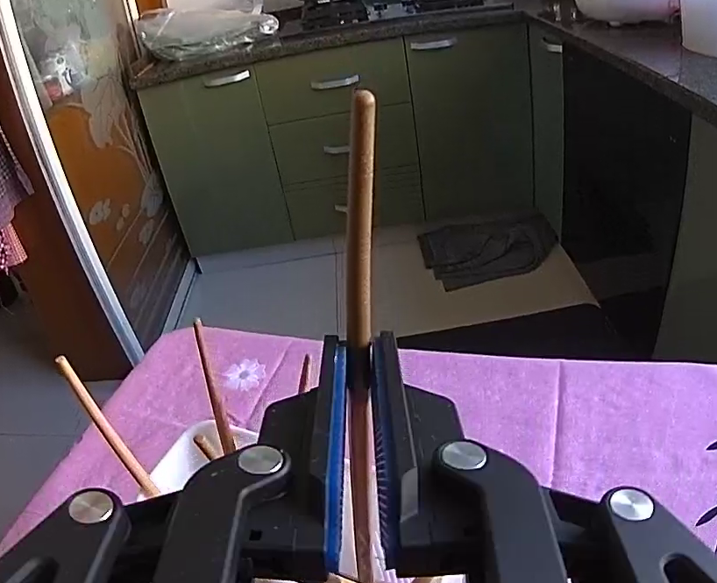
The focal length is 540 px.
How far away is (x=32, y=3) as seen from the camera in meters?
1.017

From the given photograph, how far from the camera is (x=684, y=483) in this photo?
0.335 m

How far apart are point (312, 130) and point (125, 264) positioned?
723mm

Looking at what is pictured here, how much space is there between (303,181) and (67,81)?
852 mm

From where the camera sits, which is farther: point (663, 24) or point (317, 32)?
point (317, 32)

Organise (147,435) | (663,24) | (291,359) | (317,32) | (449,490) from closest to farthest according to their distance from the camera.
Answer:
1. (449,490)
2. (147,435)
3. (291,359)
4. (663,24)
5. (317,32)

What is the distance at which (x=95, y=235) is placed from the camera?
1.309 m

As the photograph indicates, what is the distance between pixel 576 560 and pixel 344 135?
5.627 ft

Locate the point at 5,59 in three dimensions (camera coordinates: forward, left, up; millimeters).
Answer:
(928, 787, 490)

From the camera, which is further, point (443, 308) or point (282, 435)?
point (443, 308)

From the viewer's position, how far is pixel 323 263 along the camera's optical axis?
1954 millimetres

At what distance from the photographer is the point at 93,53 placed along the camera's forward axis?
4.378 ft

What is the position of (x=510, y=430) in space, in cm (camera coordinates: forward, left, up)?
(41.5, -12.2, -11.4)

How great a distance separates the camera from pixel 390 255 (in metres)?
1.928

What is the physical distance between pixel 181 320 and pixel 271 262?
0.407 metres

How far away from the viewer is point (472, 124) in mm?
1686

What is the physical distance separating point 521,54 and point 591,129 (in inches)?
18.46

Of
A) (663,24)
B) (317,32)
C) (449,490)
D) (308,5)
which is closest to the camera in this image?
(449,490)

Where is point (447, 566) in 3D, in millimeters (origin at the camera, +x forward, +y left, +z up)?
(74, -13, -42)

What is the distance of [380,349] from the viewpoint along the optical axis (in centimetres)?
11.3

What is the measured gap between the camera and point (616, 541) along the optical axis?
0.064m

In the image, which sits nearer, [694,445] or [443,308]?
[694,445]

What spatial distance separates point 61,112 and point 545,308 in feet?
4.807
